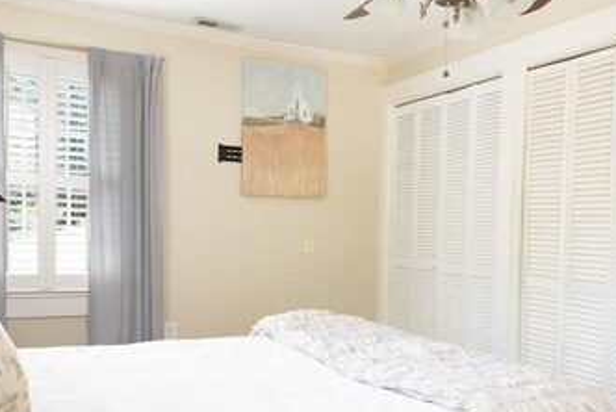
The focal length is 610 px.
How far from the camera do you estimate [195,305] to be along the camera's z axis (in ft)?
13.6

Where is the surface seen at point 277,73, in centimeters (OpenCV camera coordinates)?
(-21, -93, 446)

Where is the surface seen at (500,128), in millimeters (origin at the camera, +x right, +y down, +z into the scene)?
(1159, -455, 3650)

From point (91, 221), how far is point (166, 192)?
502 millimetres

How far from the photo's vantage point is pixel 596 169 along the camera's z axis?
3.07 m

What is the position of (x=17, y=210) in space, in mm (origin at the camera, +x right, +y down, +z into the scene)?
(-1711, 41, 3717)

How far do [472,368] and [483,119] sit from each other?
228 centimetres

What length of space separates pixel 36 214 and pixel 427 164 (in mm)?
2564

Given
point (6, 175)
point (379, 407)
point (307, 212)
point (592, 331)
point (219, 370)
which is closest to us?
point (379, 407)

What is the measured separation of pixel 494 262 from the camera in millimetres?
3633

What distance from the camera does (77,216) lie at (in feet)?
12.7

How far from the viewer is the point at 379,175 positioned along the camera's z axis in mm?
4802

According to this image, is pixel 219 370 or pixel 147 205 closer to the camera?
pixel 219 370

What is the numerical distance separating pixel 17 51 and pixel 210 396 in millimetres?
2856

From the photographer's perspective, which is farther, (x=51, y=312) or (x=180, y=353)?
(x=51, y=312)

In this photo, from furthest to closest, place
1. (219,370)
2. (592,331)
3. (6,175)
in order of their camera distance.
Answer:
(6,175)
(592,331)
(219,370)

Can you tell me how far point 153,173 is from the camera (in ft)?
13.0

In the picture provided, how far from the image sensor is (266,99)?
14.5 ft

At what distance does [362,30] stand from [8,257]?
2624 millimetres

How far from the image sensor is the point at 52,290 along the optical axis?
376cm

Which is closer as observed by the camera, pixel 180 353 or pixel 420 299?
pixel 180 353

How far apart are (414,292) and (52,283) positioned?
2.42 m

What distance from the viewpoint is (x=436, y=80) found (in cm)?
420
